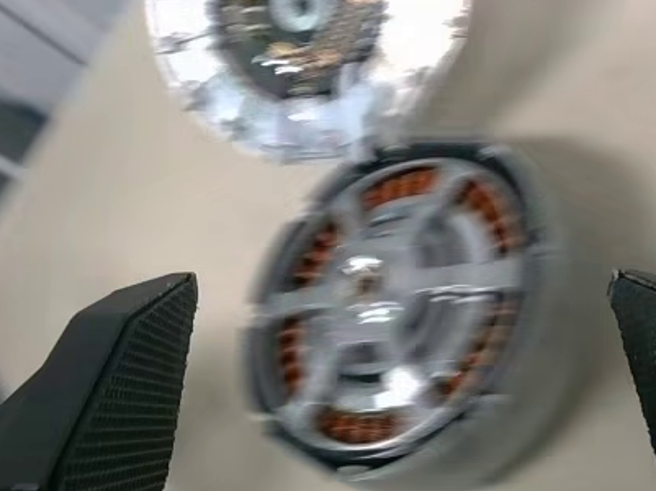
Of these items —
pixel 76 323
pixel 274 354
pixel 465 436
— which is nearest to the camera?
pixel 76 323

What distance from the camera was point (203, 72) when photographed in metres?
0.19

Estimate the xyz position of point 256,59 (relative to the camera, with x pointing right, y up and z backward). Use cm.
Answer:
(-2.1, 5.5, -18.8)

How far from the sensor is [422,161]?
175mm

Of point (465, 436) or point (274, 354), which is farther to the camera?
point (274, 354)

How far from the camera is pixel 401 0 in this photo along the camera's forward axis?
170mm

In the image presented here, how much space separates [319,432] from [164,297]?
8.2cm

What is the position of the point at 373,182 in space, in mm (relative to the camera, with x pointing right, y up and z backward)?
(13, 18, -186)

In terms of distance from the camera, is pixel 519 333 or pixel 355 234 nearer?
pixel 519 333

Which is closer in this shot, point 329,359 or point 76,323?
point 76,323

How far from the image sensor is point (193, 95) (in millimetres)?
194

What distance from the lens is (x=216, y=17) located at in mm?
186

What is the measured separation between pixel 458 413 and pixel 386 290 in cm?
4.2

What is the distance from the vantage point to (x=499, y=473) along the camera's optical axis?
0.15 m

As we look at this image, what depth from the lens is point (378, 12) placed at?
17.3 centimetres

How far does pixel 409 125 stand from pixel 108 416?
0.439ft

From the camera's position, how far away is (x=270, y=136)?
19.2 cm

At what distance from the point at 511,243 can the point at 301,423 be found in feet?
0.22

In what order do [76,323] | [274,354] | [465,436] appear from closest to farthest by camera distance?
[76,323] → [465,436] → [274,354]

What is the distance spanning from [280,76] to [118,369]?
13.5 cm

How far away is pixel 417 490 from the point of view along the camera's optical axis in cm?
14.8

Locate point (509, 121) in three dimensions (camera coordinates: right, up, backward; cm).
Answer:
(5.6, 3.8, -19.6)

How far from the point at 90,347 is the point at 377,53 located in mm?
129
